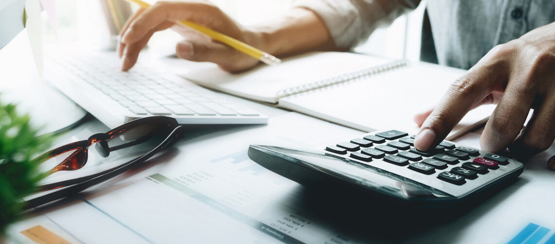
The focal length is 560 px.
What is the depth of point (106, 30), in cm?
69.3
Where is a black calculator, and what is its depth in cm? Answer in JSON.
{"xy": [395, 168], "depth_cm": 34.1}
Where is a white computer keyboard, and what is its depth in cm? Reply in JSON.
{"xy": [138, 92], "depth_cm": 46.9}
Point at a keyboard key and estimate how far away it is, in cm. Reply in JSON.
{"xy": [219, 109], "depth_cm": 44.9}
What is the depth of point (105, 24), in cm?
69.1
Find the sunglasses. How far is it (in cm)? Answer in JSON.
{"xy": [106, 152], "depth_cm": 37.8}
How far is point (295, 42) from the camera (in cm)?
68.3
